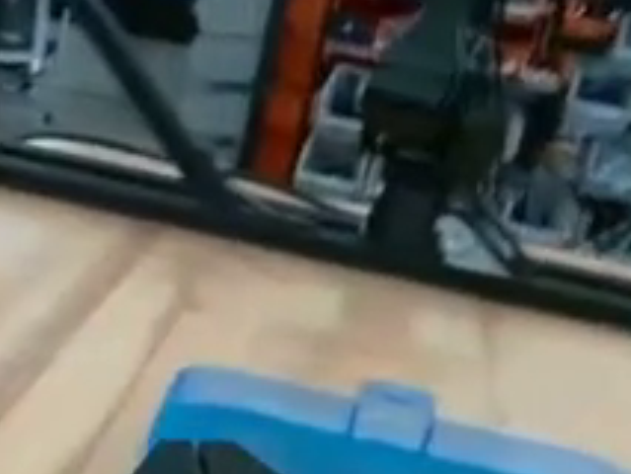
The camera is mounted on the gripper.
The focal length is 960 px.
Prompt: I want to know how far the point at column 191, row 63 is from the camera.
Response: About 268.2 cm

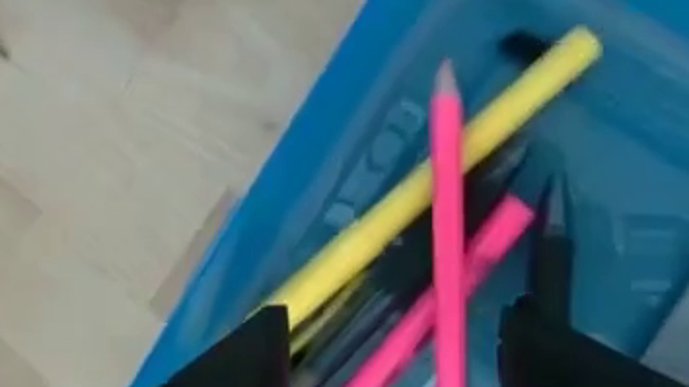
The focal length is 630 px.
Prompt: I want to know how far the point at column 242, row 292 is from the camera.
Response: About 17.5 cm

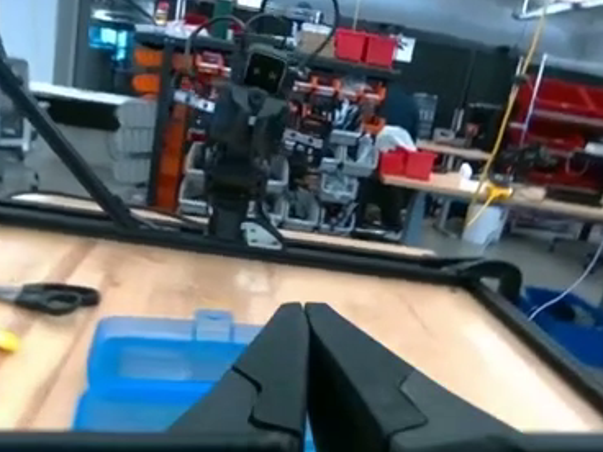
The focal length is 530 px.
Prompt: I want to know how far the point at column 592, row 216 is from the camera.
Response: About 241.0 cm

